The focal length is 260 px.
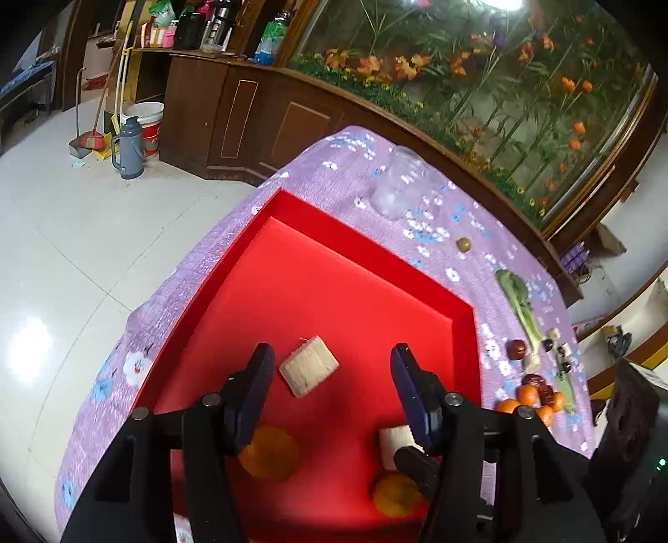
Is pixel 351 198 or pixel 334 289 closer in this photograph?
pixel 334 289

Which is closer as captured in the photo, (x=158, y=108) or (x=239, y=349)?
(x=239, y=349)

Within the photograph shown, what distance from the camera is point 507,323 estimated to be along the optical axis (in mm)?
335

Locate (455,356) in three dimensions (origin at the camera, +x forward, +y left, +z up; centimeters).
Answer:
(23.9, -12.8, -7.9)

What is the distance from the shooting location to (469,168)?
110.4 centimetres

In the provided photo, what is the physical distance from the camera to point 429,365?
220 millimetres

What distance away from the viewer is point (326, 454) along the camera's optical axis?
13.7 cm

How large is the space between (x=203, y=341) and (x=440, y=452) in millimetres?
140

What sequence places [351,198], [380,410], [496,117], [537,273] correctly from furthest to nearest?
[496,117], [537,273], [351,198], [380,410]

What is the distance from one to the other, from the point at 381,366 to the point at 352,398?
4.0 centimetres

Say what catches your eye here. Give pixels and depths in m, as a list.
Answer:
- shared red tray [292,209]: 0.218 m

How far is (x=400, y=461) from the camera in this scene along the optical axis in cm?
11.5

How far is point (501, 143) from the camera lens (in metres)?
1.01

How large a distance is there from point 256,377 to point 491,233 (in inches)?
25.29

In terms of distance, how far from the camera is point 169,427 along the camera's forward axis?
0.06 m

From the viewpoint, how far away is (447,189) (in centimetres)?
55.7

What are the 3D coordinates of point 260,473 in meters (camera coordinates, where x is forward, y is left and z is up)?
(0.097, 0.036, -0.095)

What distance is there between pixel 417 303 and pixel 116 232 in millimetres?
1317
